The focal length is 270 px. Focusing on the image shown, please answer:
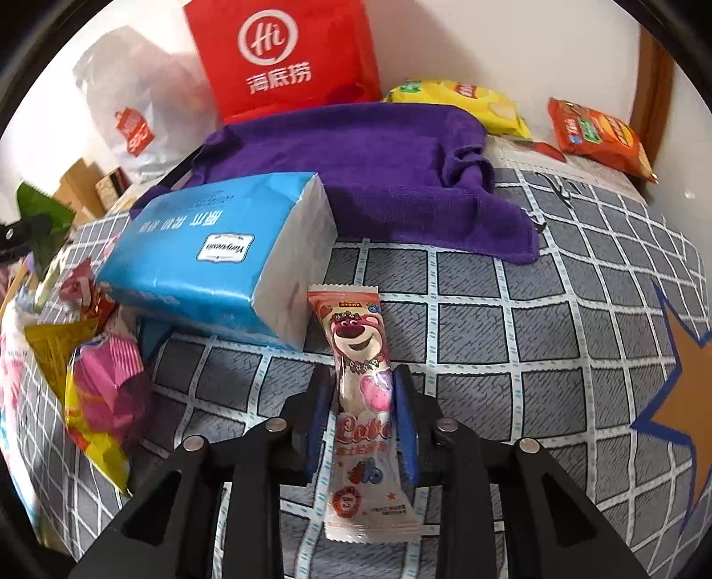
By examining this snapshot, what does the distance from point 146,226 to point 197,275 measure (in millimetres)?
83

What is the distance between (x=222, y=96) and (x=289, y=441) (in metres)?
0.431

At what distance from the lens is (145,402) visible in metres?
0.101

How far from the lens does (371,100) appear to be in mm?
272

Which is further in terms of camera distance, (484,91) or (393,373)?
(484,91)

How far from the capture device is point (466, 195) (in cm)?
13.4

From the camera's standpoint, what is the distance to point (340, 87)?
0.251 metres

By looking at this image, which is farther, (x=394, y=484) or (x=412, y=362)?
(x=412, y=362)

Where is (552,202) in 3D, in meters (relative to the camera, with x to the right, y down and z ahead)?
(0.155, -0.082, 0.173)

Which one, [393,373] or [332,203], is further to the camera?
[332,203]

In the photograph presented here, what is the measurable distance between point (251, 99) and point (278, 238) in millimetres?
327

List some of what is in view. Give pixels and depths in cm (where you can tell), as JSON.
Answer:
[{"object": "orange packet", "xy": [600, 138]}, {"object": "blue tissue pack", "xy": [222, 258], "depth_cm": 10.2}, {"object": "yellow packet", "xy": [463, 104], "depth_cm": 24.5}, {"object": "long pink bear-print lollipop packet", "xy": [363, 401], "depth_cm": 10.2}]

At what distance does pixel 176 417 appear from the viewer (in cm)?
12.0

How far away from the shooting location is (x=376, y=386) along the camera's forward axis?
105 millimetres

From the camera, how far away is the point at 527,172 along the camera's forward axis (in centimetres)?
19.4

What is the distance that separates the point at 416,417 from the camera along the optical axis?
8.0 cm

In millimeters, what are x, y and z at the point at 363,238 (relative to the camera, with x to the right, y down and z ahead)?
(2, -42, 175)

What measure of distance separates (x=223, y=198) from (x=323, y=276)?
7.4cm
